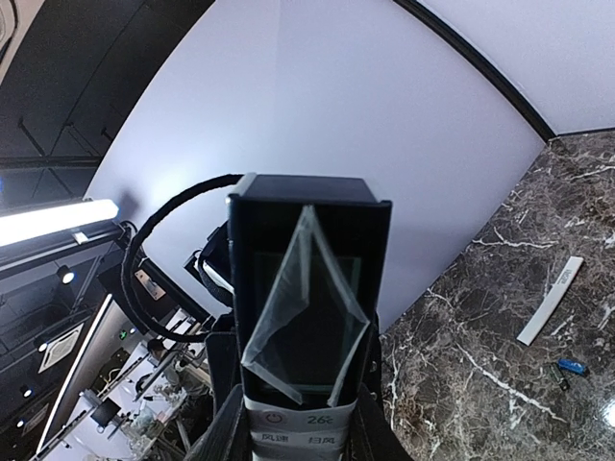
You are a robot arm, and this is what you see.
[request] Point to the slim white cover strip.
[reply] (550, 300)
